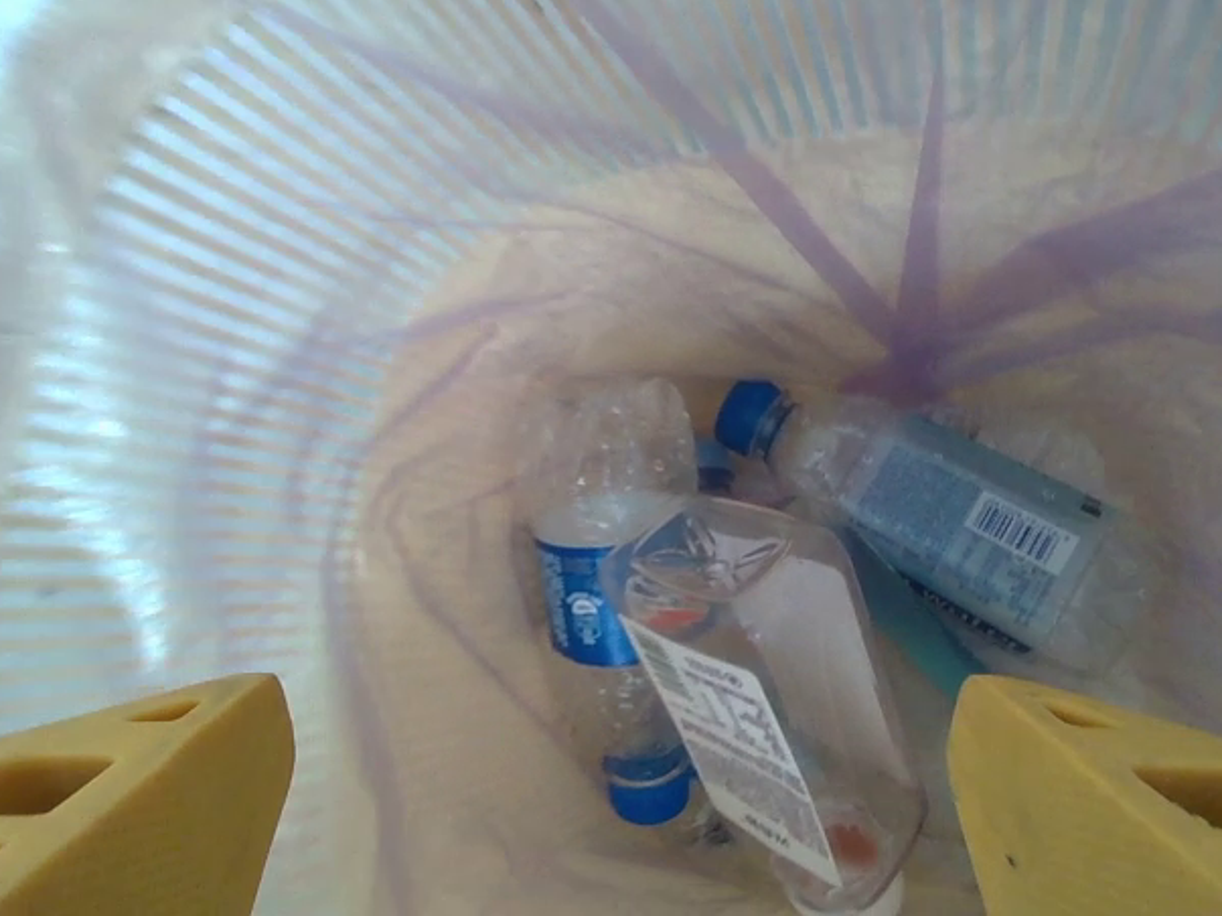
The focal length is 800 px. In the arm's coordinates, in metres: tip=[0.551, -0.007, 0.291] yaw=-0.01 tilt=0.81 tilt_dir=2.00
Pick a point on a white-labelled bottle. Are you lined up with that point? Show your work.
White-labelled bottle: at (760, 696)
Going straight down, the gripper lands at: (833, 663)
Error right in the image ~ -0.015 m
Error up in the image ~ -0.008 m
Image right, in the arm's axes = (cos(yaw), sin(yaw)) = (cos(-0.01), sin(-0.01)) = (1.000, -0.010)
Image up, in the arm's axes = (-sin(yaw), cos(yaw)) = (0.010, 1.000)
Move = error right * image right + error up * image up = -0.015 * (1.000, -0.010) + (-0.008) * (0.010, 1.000) = (-0.015, -0.008) m
Goal = tip + move = (0.551, -0.007) + (-0.015, -0.008) = (0.536, -0.015) m
Length of the move = sqrt((-0.015)**2 + (-0.008)**2) = 0.017 m
Lined up (within 0.02 m)? 0.017 < 0.02, so yes
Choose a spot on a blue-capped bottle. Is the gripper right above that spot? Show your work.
Blue-capped bottle: at (943, 521)
Going straight down, the gripper lands at: (833, 663)
Error right in the image ~ 0.031 m
Error up in the image ~ 0.046 m
Image right, in the arm's axes = (cos(yaw), sin(yaw)) = (cos(-0.01), sin(-0.01)) = (1.000, -0.010)
Image up, in the arm's axes = (-sin(yaw), cos(yaw)) = (0.010, 1.000)
Move = error right * image right + error up * image up = 0.031 * (1.000, -0.010) + 0.046 * (0.010, 1.000) = (0.031, 0.046) m
Goal = tip + move = (0.551, -0.007) + (0.031, 0.046) = (0.582, 0.039) m
Length of the move = sqrt(0.031**2 + 0.046**2) = 0.055 m
Lined up (within 0.02 m)? 0.055 >= 0.02, so no
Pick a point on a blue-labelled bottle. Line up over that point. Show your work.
Blue-labelled bottle: at (580, 592)
Going straight down, the gripper lands at: (833, 663)
Error right in the image ~ -0.074 m
Error up in the image ~ 0.020 m
Image right, in the arm's axes = (cos(yaw), sin(yaw)) = (cos(-0.01), sin(-0.01)) = (1.000, -0.010)
Image up, in the arm's axes = (-sin(yaw), cos(yaw)) = (0.010, 1.000)
Move = error right * image right + error up * image up = -0.074 * (1.000, -0.010) + 0.020 * (0.010, 1.000) = (-0.074, 0.021) m
Goal = tip + move = (0.551, -0.007) + (-0.074, 0.021) = (0.477, 0.014) m
Length of the move = sqrt((-0.074)**2 + 0.021**2) = 0.077 m
Lined up already (within 0.02 m)? 0.077 >= 0.02, so no
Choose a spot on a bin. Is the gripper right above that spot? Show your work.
Bin: at (276, 349)
Going straight down, the gripper lands at: (833, 663)
Error right in the image ~ -0.098 m
Error up in the image ~ 0.069 m
Image right, in the arm's axes = (cos(yaw), sin(yaw)) = (cos(-0.01), sin(-0.01)) = (1.000, -0.010)
Image up, in the arm's axes = (-sin(yaw), cos(yaw)) = (0.010, 1.000)
Move = error right * image right + error up * image up = -0.098 * (1.000, -0.010) + 0.069 * (0.010, 1.000) = (-0.097, 0.070) m
Goal = tip + move = (0.551, -0.007) + (-0.097, 0.070) = (0.454, 0.063) m
Length of the move = sqrt((-0.097)**2 + 0.070**2) = 0.120 m
Lined up (within 0.02 m)? 0.120 >= 0.02, so no
